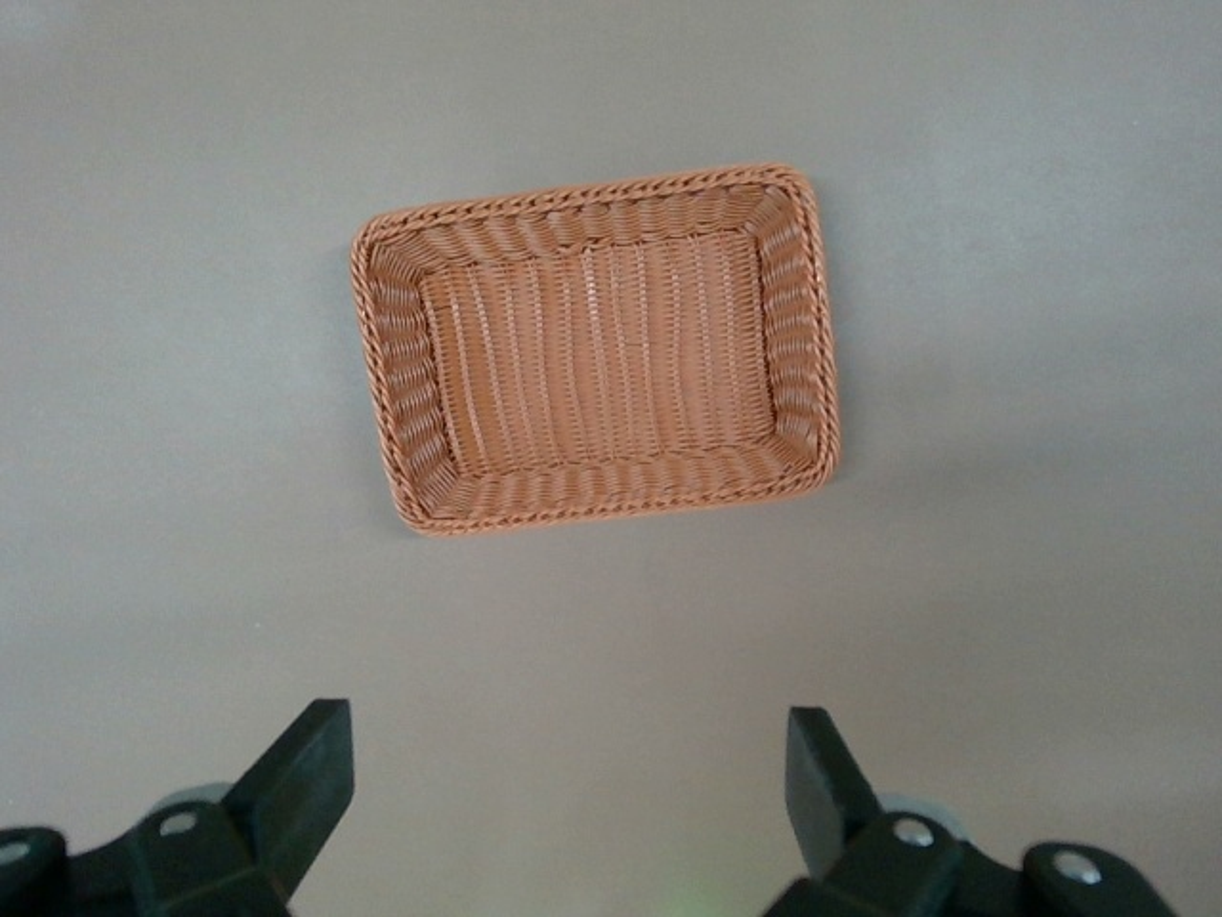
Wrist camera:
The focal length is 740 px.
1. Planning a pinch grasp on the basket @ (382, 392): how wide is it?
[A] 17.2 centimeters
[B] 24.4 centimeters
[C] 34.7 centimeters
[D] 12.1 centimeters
B
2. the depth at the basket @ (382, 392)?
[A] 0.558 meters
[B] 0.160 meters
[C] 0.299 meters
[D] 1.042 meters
A
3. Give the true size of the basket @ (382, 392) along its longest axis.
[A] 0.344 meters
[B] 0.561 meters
A
